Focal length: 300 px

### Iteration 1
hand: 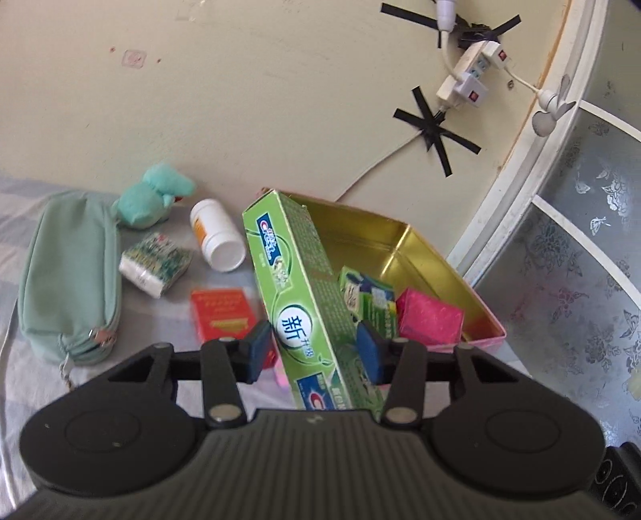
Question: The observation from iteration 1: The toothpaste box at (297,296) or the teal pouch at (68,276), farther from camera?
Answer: teal pouch

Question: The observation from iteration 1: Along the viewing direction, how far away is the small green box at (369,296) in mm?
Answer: 367


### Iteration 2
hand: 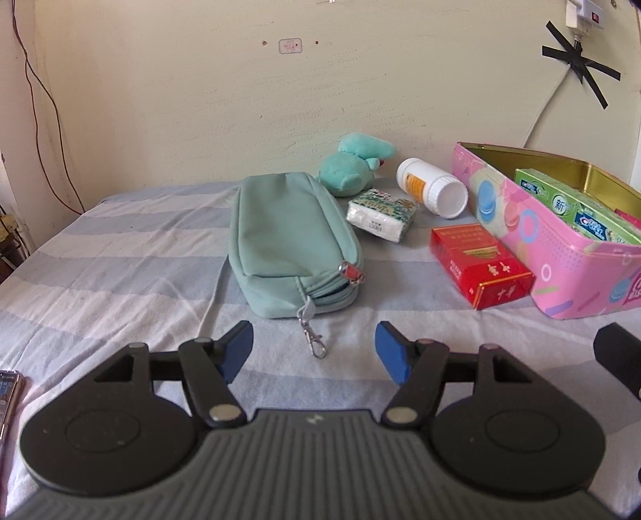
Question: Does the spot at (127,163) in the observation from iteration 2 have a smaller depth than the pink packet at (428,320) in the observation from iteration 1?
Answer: No


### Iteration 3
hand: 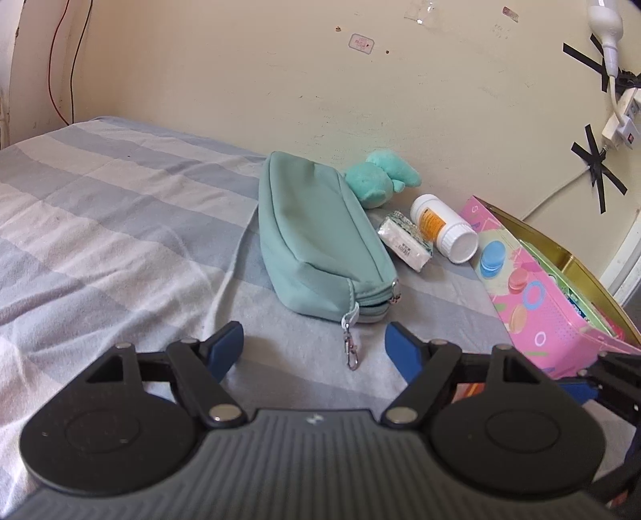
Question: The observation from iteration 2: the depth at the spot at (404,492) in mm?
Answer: 39

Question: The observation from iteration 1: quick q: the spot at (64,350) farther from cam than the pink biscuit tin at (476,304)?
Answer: No

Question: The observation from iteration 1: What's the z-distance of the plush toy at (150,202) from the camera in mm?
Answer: 334

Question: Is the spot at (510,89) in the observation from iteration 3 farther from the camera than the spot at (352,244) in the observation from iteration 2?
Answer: Yes

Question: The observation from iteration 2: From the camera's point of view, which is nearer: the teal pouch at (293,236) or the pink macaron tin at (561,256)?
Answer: pink macaron tin

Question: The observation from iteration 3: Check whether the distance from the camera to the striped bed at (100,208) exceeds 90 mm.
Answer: Yes

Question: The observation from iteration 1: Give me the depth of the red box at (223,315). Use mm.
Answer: 265

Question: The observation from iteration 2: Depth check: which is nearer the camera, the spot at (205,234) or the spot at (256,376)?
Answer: spot at (256,376)

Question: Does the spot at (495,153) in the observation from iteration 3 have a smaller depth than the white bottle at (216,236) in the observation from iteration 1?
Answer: No

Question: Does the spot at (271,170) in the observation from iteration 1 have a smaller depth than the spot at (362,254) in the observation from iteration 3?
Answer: No

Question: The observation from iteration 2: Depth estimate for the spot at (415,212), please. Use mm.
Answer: 298

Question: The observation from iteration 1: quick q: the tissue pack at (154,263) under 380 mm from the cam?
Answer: Yes

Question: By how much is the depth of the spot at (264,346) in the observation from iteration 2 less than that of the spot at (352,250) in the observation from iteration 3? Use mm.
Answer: 44

